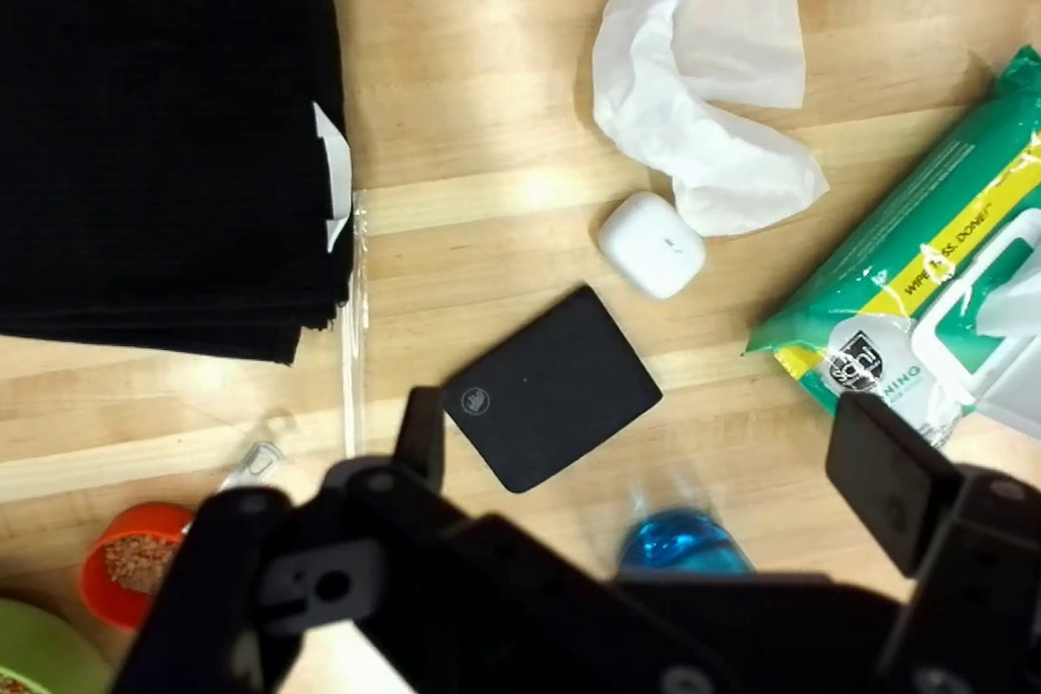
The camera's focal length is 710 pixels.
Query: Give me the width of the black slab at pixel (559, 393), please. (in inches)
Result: 4.6 in
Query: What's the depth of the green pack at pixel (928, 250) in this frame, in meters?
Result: 0.413 m
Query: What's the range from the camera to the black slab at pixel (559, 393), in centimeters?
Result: 45.2 cm
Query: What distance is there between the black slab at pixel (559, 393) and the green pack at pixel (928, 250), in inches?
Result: 9.1 in
